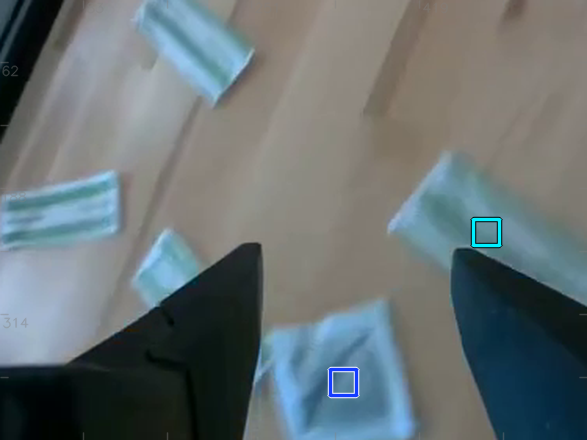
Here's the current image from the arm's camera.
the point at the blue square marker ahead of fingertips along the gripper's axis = 8 centimeters
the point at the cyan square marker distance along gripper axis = 9 centimeters
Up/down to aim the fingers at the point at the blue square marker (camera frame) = Down
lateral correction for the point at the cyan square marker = Right
